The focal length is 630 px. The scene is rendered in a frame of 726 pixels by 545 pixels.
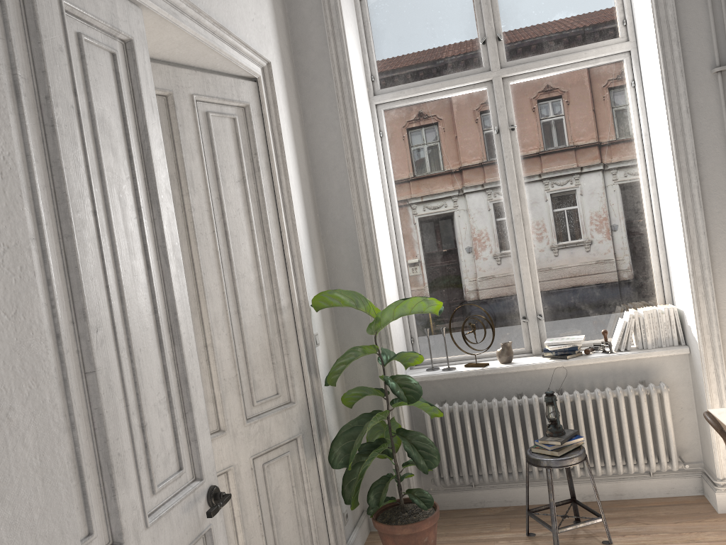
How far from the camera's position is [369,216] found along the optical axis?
4.01 m

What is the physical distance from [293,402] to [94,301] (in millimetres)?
1684

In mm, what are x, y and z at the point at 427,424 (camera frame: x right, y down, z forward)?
(420, 955, 4112)

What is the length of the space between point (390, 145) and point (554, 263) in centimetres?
141

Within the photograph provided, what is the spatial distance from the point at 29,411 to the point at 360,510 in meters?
2.94

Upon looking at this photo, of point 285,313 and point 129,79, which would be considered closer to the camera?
point 129,79

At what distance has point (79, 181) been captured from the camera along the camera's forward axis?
1.84 m

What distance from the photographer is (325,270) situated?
409 cm

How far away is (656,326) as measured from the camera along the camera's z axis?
3.95 m

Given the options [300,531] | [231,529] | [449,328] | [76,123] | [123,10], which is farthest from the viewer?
[449,328]

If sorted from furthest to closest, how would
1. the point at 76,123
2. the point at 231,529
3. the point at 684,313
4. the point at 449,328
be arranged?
the point at 449,328, the point at 684,313, the point at 231,529, the point at 76,123

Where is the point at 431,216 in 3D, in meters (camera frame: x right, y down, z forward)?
(0.48, -0.44, 4.44)

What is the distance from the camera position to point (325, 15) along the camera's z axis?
3971 millimetres

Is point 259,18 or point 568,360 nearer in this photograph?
point 259,18

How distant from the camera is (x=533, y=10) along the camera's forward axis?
13.8 feet

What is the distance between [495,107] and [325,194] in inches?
51.9

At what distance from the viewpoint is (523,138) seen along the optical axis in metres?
4.27

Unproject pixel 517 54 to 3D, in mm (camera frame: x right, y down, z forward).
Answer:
(1042, -1510, 4250)

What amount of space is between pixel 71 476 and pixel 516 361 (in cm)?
310

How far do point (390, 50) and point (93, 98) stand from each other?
2858 mm

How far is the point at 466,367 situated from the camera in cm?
426

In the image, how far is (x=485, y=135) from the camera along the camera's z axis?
4327 millimetres

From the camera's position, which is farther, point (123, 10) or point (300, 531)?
point (300, 531)
